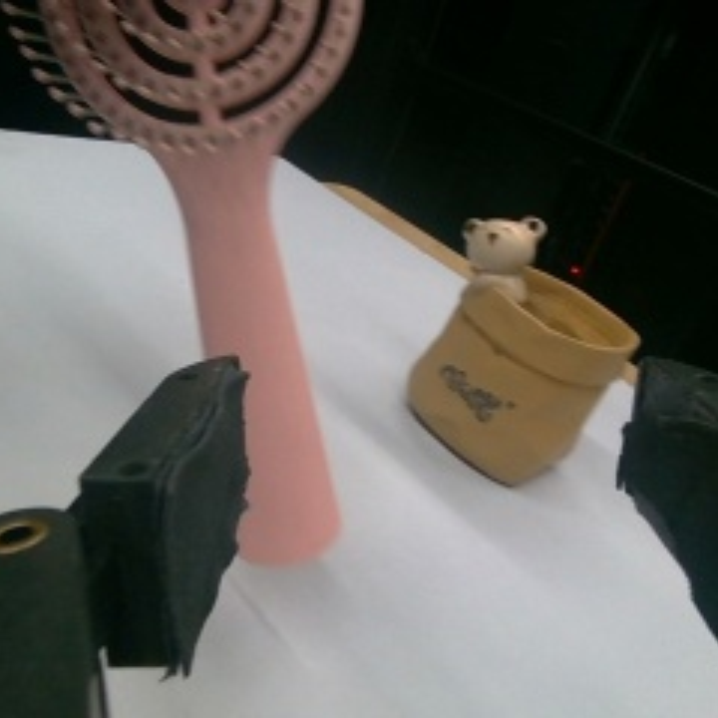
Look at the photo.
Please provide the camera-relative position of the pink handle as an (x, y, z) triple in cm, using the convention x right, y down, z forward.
(-2.7, 4.9, 18.6)
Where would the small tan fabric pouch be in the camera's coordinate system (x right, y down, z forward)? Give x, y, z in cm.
(5.8, 0.2, 26.8)
